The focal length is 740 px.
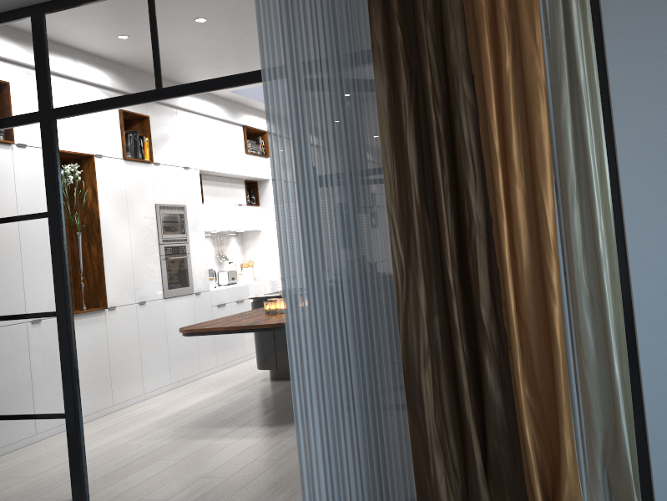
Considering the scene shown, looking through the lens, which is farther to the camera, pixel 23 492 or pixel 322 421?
pixel 23 492

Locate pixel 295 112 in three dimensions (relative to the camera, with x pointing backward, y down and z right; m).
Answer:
(-3.09, -0.58, -0.16)

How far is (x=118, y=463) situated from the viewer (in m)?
5.05

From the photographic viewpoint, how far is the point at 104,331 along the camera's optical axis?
689 centimetres

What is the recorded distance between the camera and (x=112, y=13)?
3684mm

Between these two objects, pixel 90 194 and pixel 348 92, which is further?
pixel 90 194

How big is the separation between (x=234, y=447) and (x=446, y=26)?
342 cm

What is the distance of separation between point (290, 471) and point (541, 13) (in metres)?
2.99

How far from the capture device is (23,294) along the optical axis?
3.92 meters

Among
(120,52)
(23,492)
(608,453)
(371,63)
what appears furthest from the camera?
(23,492)

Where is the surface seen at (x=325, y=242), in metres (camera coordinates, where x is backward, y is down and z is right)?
(-3.07, -0.03, -0.03)

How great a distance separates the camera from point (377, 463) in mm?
3012

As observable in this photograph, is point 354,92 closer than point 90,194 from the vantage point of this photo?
Yes

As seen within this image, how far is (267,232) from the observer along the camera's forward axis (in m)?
10.7

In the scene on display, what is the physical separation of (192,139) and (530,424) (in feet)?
22.1

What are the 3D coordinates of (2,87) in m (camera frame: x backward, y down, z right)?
(-3.93, -0.86, -1.75)

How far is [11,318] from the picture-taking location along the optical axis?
13.0ft

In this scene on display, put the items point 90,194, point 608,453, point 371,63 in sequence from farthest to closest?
point 90,194, point 371,63, point 608,453

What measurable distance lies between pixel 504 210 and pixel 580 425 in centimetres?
84

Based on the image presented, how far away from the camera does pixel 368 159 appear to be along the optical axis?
9.84ft

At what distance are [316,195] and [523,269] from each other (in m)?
0.90

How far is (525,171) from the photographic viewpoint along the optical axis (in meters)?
2.74

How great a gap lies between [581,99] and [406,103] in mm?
642
